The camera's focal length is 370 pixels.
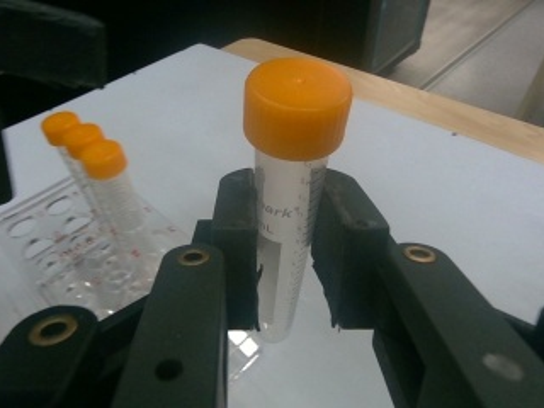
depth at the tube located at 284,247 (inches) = 3.5
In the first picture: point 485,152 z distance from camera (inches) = 14.3
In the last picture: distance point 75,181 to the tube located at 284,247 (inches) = 7.6
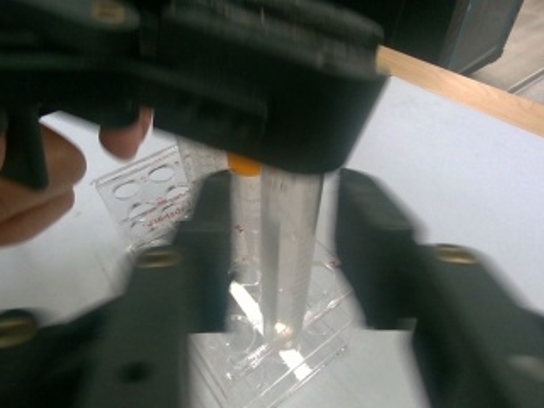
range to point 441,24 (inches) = 51.9
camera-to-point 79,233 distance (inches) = 11.4
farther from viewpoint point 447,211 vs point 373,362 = point 447,211
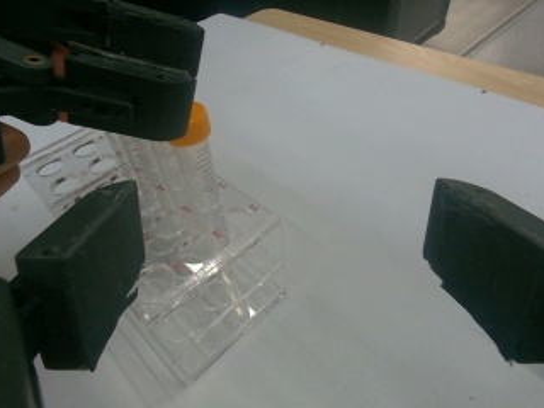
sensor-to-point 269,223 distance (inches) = 7.0
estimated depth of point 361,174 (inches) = 11.9
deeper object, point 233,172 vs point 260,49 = point 260,49
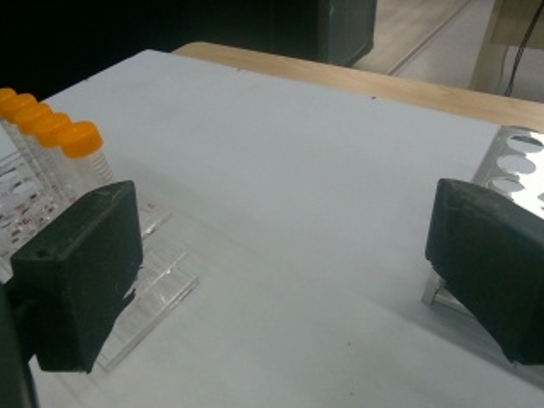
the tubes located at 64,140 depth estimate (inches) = 7.4
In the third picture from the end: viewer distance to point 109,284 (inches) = 10.1
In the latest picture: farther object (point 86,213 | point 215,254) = point 215,254
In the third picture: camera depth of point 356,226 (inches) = 10.5
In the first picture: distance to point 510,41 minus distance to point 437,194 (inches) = 71.6
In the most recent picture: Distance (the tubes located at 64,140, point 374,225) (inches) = 8.6
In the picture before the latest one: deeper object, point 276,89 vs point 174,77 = point 276,89
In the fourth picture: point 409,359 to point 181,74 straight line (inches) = 18.4
